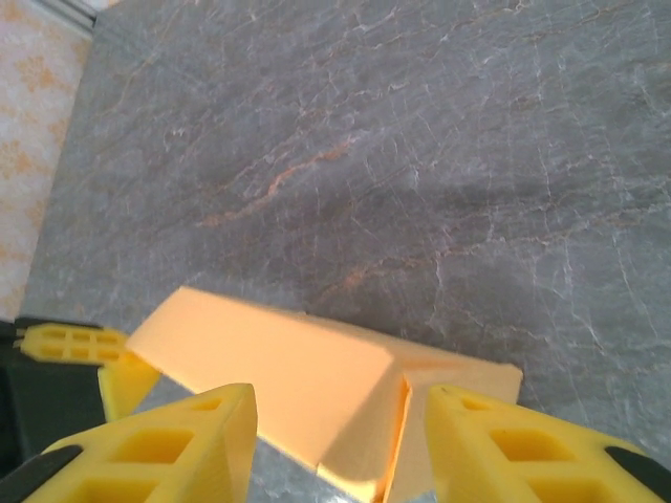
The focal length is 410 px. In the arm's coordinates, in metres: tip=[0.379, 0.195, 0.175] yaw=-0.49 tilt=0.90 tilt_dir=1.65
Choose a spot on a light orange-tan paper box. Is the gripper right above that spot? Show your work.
Light orange-tan paper box: at (341, 388)
Spot straight below the gripper: (411, 391)
Error right in the image ≈ -0.020 m
Error up in the image ≈ 0.001 m
Image right, in the arm's axes = (cos(yaw), sin(yaw)) = (cos(-0.49), sin(-0.49)) = (0.882, -0.471)
Image up, in the arm's axes = (-sin(yaw), cos(yaw)) = (0.471, 0.882)
Move = error right × image right + error up × image up = -0.020 × (0.882, -0.471) + 0.001 × (0.471, 0.882) = (-0.017, 0.010) m
Goal = tip + move = (0.379, 0.195) + (-0.017, 0.010) = (0.362, 0.205) m
Length of the move = √((-0.017)² + 0.010²) = 0.01972 m
Lined up (within 0.02 m)? 0.01972 < 0.02, so yes
